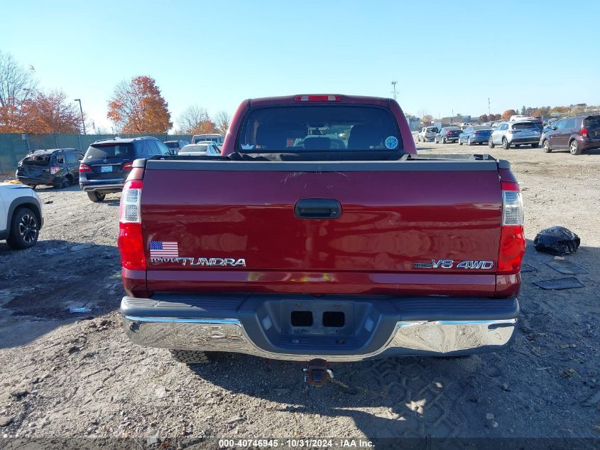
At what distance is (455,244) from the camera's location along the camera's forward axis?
7.52 feet

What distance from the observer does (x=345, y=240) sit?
232cm

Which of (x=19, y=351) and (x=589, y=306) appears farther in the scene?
(x=589, y=306)

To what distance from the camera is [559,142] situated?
2077cm

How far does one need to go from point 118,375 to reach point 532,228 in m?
7.12

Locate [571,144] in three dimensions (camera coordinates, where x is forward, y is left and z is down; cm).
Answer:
(1992, -1348, -398)

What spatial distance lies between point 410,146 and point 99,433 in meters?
3.47

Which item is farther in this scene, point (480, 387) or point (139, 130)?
point (139, 130)

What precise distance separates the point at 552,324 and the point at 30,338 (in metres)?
5.11

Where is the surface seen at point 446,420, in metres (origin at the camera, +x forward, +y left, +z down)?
(2.66, -0.97, 1.29)

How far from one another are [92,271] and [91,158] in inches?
292

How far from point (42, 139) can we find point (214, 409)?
31199 mm

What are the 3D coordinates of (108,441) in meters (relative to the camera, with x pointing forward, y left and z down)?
(2.52, 1.20, 1.36)

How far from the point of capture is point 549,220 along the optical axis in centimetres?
783

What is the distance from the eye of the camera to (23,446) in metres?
2.49

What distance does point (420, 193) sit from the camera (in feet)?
7.40

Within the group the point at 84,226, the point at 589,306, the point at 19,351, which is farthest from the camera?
the point at 84,226

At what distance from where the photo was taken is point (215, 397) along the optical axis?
2939mm

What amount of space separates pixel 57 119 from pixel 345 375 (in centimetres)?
4837

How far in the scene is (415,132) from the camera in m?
74.4

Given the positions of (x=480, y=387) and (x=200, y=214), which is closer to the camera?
(x=200, y=214)

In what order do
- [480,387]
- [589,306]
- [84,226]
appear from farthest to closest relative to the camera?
1. [84,226]
2. [589,306]
3. [480,387]

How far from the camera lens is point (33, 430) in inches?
104
